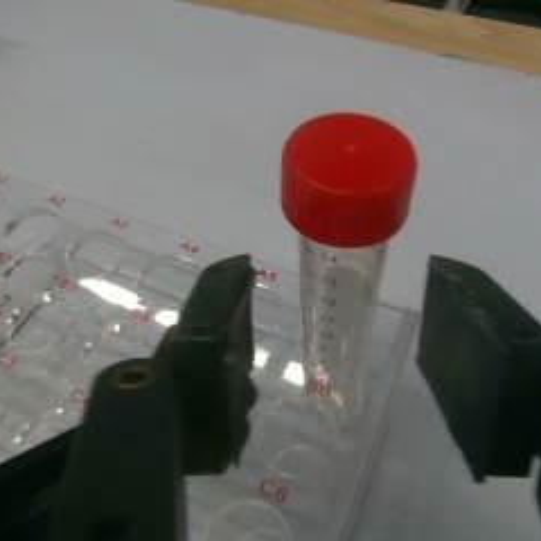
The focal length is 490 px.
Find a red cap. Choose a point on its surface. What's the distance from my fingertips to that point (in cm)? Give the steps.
Where the fingertips would meet: at (328, 298), depth ≈ 11.2 cm
Red cap: at (348, 167), depth ≈ 7.3 cm
Forward = object depth − fingertip depth = 7.3 − 11.2 = -3.9 cm
Right of the fingertips ≈ 0.0 cm
Down from the fingertips ≈ -2.2 cm
Total distance = √(forward² + right² + down²) = √((-3.9)² + 0.0² + (-2.2)²) = 4.5 cm
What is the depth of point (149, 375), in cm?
6.9
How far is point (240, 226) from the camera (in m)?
0.235
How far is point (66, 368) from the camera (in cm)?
11.9
